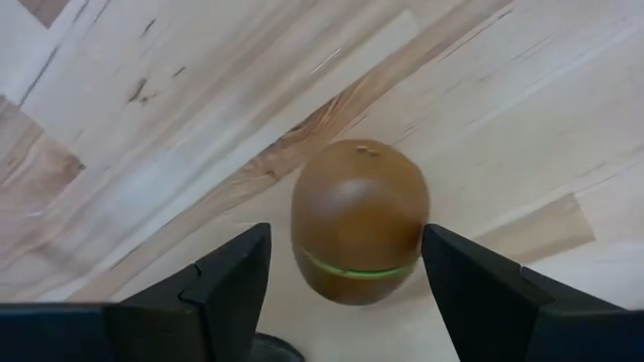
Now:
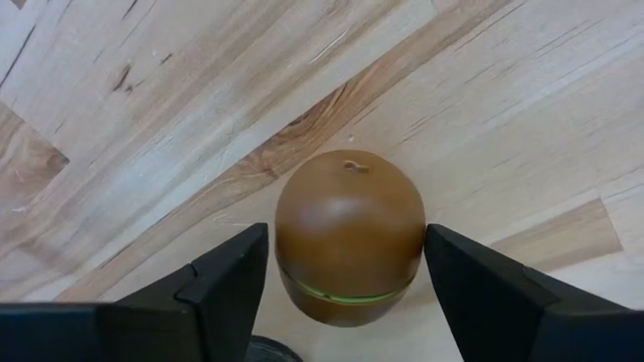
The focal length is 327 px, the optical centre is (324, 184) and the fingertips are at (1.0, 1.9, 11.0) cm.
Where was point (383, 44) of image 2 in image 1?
[373, 59]
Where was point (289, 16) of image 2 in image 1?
[289, 34]
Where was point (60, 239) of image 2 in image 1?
[73, 243]
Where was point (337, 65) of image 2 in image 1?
[332, 77]
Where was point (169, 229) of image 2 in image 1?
[178, 230]
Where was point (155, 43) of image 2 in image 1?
[169, 58]
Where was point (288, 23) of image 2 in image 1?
[289, 40]
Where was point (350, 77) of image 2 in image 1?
[345, 88]
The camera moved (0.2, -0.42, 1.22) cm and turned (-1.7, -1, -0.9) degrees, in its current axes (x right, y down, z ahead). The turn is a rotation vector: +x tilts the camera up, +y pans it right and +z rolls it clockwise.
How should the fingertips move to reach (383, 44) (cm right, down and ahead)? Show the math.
In image 1: (373, 59)
Lens distortion: small
Corrected for the turn = (373, 59) rotated by (1.7, 1, 0.9) degrees = (382, 48)
Parallax in y = 48 - 44 = 4 px, too small to triangulate
Depth by eye ~ 10.8 cm
Right of the camera = (x - centre x) * depth / focal length = (383 - 324) * 10.8 / 327 = 1.9 cm
Down from the camera = (y - centre y) * depth / focal length = (44 - 184) * 10.8 / 327 = -4.6 cm
Offset = (right, down, depth) - fingertips = (1.9, -4.6, 10.8) - (1.0, 1.9, 11.0) = (0.9, -6.5, -0.2) cm
Between the fingers? no
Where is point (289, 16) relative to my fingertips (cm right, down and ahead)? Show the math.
In image 1: (289, 34)
Lens distortion: small
Corrected for the turn = (289, 34) rotated by (1.7, 1, 0.9) degrees = (297, 22)
Parallax in x = 297 - 289 = 8 px, too small to triangulate
Depth by eye ~ 10.6 cm
Right of the camera = (x - centre x) * depth / focal length = (289 - 324) * 10.6 / 327 = -1.1 cm
Down from the camera = (y - centre y) * depth / focal length = (16 - 184) * 10.6 / 327 = -5.4 cm
Offset = (right, down, depth) - fingertips = (-1.1, -5.4, 10.6) - (1.0, 1.9, 11.0) = (-2.1, -7.3, -0.4) cm
Between the fingers? no
